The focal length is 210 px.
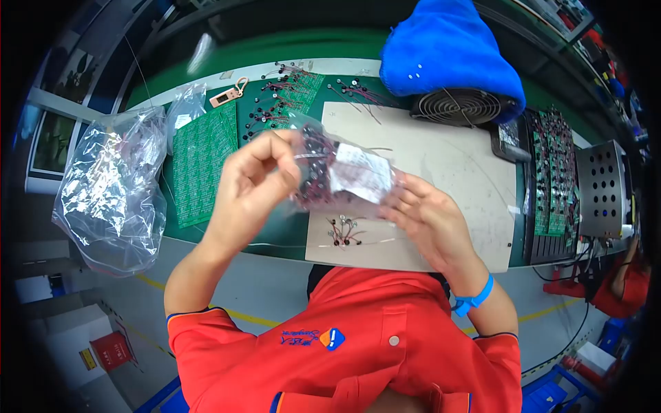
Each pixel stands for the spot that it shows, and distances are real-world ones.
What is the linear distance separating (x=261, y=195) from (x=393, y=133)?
0.731ft

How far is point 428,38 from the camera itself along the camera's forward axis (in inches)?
6.00

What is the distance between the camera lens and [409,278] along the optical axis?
1.151 feet

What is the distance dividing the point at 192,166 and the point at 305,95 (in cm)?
22.6

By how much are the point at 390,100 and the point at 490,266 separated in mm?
313

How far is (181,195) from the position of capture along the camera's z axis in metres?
0.307

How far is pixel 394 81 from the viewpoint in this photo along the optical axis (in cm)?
18.9

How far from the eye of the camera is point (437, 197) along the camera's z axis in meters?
0.209

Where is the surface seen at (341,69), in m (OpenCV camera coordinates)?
(0.015, -0.238, 0.292)

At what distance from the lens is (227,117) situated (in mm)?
296

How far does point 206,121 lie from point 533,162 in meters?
0.604

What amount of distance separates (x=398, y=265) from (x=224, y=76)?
46.2cm

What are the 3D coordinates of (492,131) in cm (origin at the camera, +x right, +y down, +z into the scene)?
(27.0, -13.7, 26.3)

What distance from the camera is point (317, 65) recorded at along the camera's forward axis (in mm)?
296

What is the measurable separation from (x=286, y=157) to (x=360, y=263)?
0.183 meters

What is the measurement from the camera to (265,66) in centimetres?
30.0

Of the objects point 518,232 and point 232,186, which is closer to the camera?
point 232,186

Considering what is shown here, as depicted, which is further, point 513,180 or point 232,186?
point 513,180

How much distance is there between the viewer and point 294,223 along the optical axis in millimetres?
318

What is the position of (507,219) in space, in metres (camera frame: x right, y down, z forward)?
(0.294, 0.011, 0.268)
